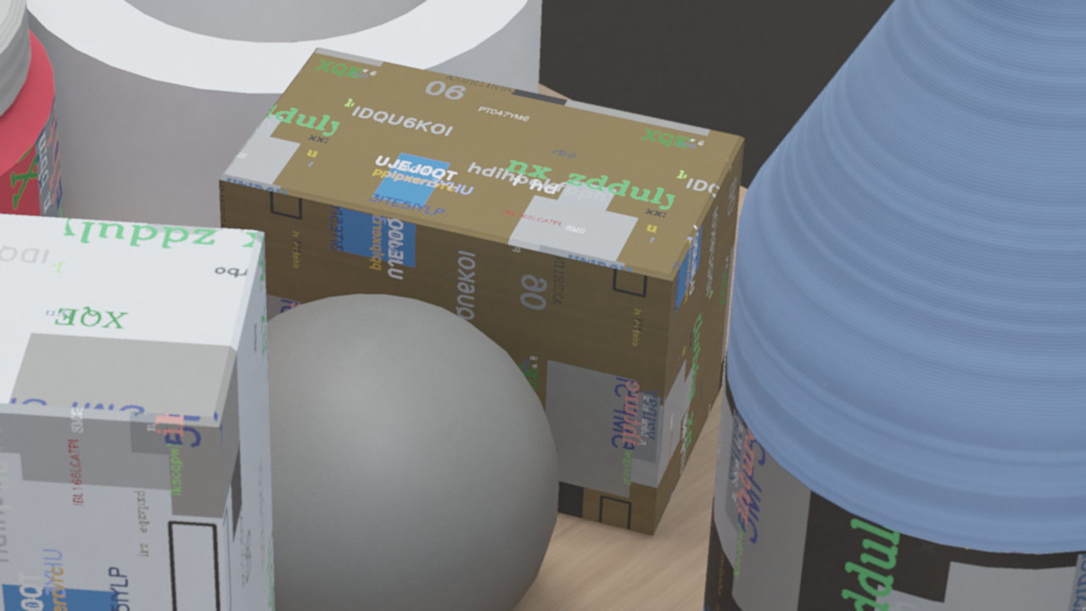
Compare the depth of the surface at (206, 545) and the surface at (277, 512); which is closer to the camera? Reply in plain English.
Of the surface at (206, 545) and the surface at (277, 512), the camera is closer to the surface at (206, 545).
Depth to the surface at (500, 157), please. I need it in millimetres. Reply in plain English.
Looking through the camera, the surface at (500, 157) is about 556 millimetres away.
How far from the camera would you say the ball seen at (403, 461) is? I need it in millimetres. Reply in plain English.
The ball seen at (403, 461) appears at a camera distance of 492 millimetres.
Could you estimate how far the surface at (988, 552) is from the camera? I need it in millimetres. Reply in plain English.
In this image, the depth of the surface at (988, 552) is roughly 372 millimetres.
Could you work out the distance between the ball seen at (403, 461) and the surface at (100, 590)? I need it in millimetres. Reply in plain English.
Measured point to point, the ball seen at (403, 461) and the surface at (100, 590) are 129 millimetres apart.
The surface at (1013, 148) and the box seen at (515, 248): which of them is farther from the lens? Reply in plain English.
In this photo, of the surface at (1013, 148) and the box seen at (515, 248), the more distant one is the box seen at (515, 248).
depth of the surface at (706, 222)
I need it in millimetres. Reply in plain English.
The z-distance from the camera to the surface at (706, 222) is 547 millimetres.
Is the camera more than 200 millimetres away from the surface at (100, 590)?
Yes.
